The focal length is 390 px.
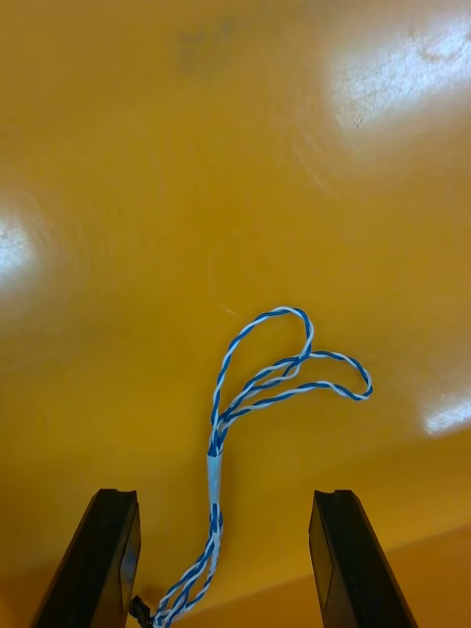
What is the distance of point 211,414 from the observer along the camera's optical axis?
0.464ft

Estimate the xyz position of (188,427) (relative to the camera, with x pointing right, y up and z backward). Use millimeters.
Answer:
(-14, -43, -145)

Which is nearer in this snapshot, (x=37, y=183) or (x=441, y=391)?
(x=37, y=183)

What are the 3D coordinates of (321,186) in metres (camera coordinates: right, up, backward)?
(0.030, 0.041, -0.125)

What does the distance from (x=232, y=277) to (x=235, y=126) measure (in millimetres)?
47

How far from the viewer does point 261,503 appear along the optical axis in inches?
6.11

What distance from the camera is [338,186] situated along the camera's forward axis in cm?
12.5

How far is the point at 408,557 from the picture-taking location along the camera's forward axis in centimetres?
16.1

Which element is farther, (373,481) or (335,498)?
(373,481)

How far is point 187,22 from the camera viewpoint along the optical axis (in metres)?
0.11

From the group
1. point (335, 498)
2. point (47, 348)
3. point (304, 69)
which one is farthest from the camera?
point (47, 348)

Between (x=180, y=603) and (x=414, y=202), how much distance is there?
0.18 m

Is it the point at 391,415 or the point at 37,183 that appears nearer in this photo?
the point at 37,183

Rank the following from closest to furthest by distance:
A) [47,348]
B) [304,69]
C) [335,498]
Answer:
[335,498], [304,69], [47,348]

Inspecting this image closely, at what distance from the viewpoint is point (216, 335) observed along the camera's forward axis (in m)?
0.14

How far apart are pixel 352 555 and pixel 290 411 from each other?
6.7cm

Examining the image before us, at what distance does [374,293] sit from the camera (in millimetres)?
134

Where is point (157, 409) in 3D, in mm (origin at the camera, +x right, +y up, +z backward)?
(-26, -35, -143)

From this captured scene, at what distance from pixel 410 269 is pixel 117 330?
103 mm

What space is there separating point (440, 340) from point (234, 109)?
106 millimetres

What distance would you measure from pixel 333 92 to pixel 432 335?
89 mm

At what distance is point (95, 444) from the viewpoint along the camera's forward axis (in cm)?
14.6

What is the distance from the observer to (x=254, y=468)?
15.1cm
